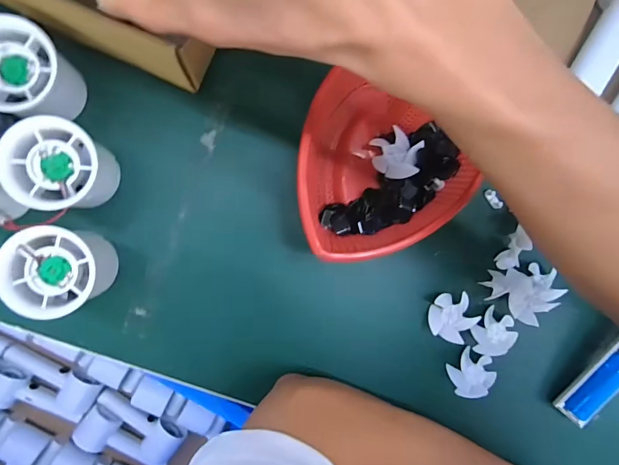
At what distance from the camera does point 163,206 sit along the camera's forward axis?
1.008 ft

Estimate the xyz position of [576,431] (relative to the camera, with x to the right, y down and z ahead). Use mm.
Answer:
(240, 178, 341)

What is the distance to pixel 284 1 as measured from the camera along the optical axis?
12.6cm

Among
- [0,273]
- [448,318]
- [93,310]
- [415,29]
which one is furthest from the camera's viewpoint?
[448,318]

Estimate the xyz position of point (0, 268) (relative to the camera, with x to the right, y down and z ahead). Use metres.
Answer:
(-0.189, 0.022, 0.246)

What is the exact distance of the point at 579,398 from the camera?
332mm

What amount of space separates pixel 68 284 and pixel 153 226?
72 millimetres

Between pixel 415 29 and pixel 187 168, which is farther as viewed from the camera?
pixel 187 168

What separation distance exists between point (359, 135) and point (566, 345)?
274 millimetres

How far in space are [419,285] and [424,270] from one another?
0.57 inches

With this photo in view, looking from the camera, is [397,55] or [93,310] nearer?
[397,55]

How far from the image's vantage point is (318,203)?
0.32 metres

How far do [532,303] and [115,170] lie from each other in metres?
0.35

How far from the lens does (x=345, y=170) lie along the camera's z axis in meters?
0.32

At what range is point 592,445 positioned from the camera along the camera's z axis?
33.1cm

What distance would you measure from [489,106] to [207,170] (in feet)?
0.73

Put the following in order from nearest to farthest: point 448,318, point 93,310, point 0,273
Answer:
point 0,273 < point 93,310 < point 448,318

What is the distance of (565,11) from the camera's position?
33.1 cm

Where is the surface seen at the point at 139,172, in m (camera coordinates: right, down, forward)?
(-0.130, -0.046, 0.304)

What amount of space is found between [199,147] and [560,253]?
253mm

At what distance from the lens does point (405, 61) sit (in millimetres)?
133

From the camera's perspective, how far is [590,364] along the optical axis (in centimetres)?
33.9

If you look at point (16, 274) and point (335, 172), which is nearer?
point (16, 274)
